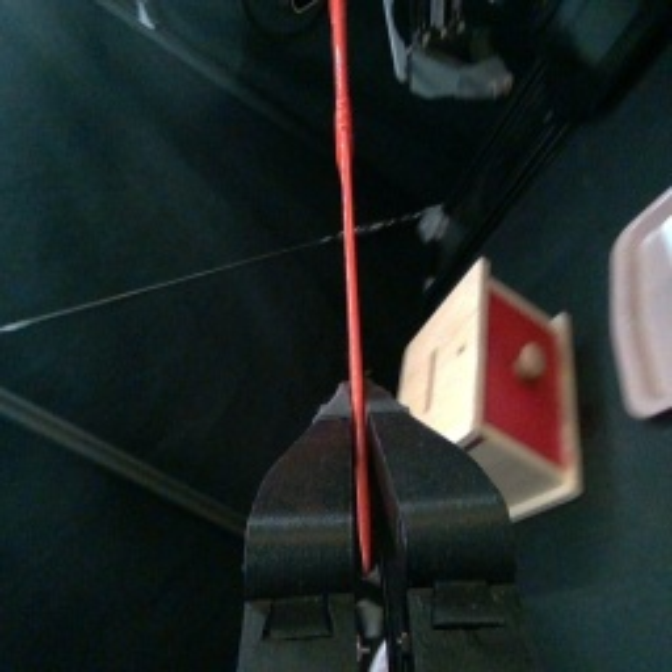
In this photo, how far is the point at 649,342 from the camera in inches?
12.76

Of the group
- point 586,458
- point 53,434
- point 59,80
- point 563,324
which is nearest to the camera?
point 586,458

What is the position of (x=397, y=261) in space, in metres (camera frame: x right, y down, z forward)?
(0.127, -0.124, 0.871)

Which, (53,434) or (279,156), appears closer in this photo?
(53,434)

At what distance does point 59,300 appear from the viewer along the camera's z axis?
0.613 metres

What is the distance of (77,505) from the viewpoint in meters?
0.552

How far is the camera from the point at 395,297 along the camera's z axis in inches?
33.07

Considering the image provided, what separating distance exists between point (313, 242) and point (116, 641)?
57.2 centimetres

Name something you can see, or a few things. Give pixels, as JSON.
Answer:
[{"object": "thin red knife", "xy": [350, 240]}]

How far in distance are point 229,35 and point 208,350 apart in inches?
19.02

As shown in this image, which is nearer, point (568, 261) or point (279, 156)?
point (568, 261)

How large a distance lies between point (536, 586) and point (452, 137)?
67.7cm

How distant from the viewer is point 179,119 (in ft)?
2.573

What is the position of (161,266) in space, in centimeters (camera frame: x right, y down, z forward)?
(-29.5, -9.2, 68.6)

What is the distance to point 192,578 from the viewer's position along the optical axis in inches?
22.60

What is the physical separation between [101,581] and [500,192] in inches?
27.56

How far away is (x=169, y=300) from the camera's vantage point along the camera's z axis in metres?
0.674

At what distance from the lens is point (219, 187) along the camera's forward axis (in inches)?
30.40
